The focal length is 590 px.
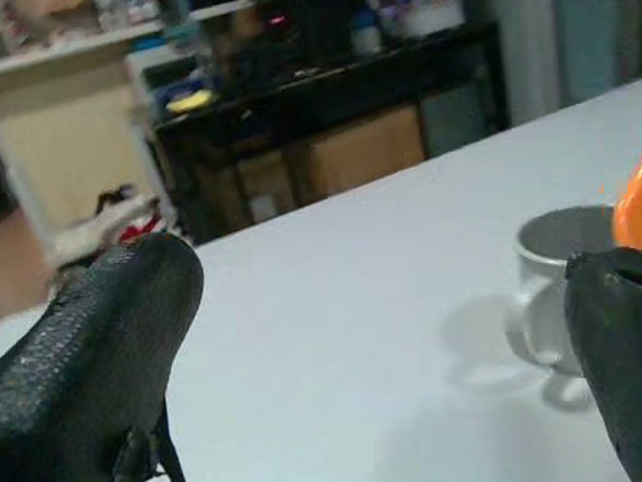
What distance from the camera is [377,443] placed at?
331 mm

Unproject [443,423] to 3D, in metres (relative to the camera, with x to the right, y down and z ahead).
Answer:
(0.069, 0.102, 0.332)

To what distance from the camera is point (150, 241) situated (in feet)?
0.290

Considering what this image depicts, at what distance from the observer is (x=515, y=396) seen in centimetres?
33.9

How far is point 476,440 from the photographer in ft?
1.034

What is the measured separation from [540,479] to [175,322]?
25.7 cm

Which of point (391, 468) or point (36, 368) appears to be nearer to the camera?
point (36, 368)

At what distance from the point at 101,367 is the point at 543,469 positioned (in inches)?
10.87

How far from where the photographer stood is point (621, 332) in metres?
0.080

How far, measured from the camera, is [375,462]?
1.045ft

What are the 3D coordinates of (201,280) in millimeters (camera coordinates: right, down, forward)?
(-21, 7, 104)

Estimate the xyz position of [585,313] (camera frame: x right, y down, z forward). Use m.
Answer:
(0.041, 0.011, 0.091)

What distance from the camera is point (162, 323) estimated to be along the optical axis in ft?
0.254

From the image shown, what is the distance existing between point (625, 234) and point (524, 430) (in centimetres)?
18.3

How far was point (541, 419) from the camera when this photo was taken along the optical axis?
31.8 centimetres

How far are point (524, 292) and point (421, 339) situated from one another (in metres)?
0.108

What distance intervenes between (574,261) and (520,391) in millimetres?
263

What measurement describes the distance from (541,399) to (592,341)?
26.7 cm

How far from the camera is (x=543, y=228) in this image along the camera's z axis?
1.138 ft
